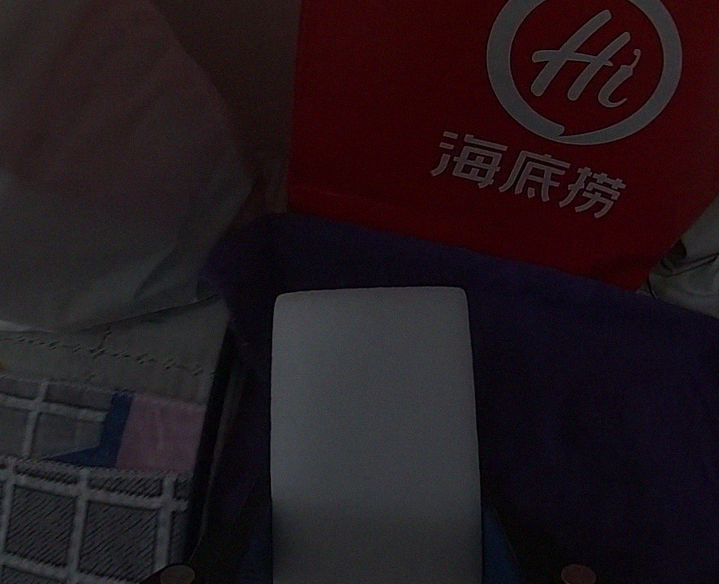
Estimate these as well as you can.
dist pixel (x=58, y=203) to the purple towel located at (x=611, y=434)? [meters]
About 0.282 meters.
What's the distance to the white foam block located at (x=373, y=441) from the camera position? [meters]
About 0.099 meters.
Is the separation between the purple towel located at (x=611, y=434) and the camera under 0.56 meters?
Yep.
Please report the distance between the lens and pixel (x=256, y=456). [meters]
About 0.183 meters.
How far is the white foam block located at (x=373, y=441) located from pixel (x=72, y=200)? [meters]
About 0.131 meters.
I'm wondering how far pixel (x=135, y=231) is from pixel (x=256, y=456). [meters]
About 0.108 meters.
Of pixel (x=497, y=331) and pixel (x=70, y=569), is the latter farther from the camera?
Nope.
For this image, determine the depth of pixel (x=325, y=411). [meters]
About 0.101 meters.
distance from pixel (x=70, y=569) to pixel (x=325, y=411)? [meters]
About 0.154 meters.
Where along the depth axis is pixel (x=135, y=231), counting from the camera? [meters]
About 0.180 meters.
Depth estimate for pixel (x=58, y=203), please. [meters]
About 0.136 meters.
